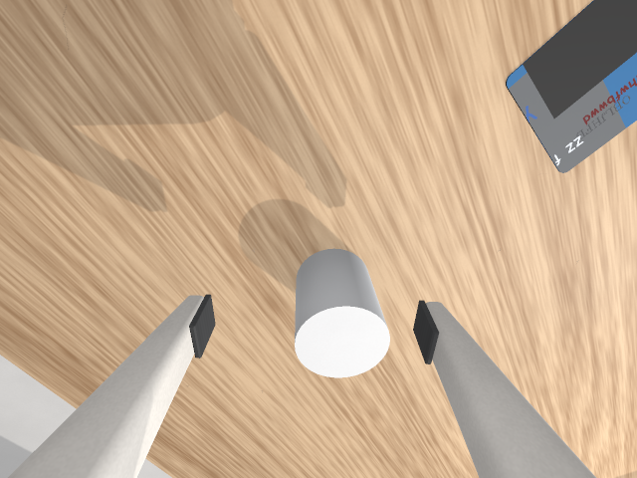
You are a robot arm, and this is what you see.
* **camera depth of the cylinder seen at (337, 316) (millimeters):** 120
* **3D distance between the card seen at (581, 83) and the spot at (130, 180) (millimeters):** 190
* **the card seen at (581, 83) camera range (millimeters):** 128
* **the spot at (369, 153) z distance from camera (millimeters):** 137
